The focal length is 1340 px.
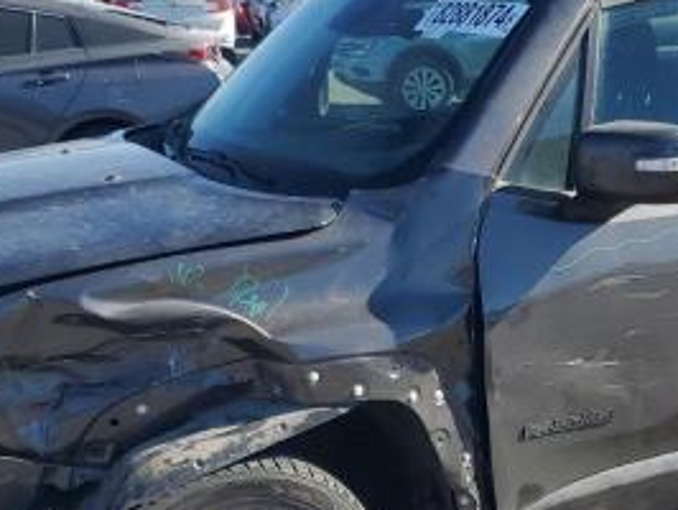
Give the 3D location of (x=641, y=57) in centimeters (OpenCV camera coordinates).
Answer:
(80, -52, 350)

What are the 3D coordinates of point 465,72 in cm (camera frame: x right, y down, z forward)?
(33, -47, 349)

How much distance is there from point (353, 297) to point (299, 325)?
0.15 meters

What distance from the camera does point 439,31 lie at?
3717 millimetres

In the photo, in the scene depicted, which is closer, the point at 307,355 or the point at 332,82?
the point at 307,355

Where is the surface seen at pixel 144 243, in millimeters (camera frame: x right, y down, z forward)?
(-448, -25, 3149)

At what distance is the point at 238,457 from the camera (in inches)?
117

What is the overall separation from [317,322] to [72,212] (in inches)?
28.3

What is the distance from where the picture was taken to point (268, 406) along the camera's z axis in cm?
303

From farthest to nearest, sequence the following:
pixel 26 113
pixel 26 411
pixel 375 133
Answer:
pixel 26 113 → pixel 375 133 → pixel 26 411

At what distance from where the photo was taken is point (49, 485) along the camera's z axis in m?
2.94

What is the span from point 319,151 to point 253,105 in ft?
1.60

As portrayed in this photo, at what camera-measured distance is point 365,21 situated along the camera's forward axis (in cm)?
401

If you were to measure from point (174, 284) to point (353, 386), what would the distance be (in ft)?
1.53

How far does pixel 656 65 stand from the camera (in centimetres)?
353

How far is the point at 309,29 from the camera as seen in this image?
13.8 feet

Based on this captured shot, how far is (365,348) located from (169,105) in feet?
20.5

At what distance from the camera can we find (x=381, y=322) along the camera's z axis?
3136 millimetres

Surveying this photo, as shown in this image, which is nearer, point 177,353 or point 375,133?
point 177,353

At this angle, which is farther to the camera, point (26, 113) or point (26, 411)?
point (26, 113)

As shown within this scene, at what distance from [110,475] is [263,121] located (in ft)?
4.52

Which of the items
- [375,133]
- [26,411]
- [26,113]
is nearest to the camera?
[26,411]

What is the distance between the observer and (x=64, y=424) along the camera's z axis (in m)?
2.93
